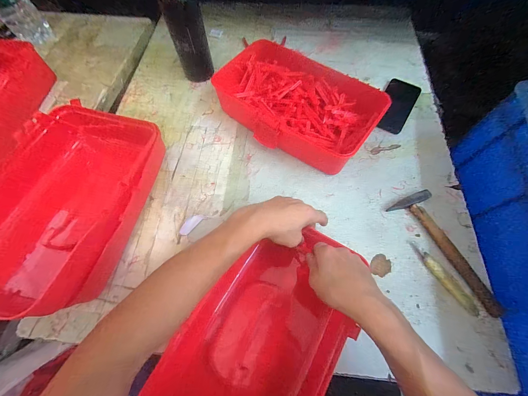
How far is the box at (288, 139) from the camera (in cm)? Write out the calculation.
Opposite edges: (216, 72), (365, 141)
Physical size across the view ≈ 37.5 cm
Apparent size = sqrt((365 - 216)^2 + (141 - 72)^2) = 164 px
Focal length ≈ 230 px
Distance = focal length * physical size / apparent size = 230 * 37.5 / 164 = 52.6 cm
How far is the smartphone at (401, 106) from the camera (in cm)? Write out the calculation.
Opposite edges: (406, 82), (386, 131)
Physical size across the view ≈ 13.1 cm
Apparent size = sqrt((406 - 386)^2 + (131 - 82)^2) = 53 px
Distance = focal length * physical size / apparent size = 230 * 13.1 / 53 = 56.8 cm
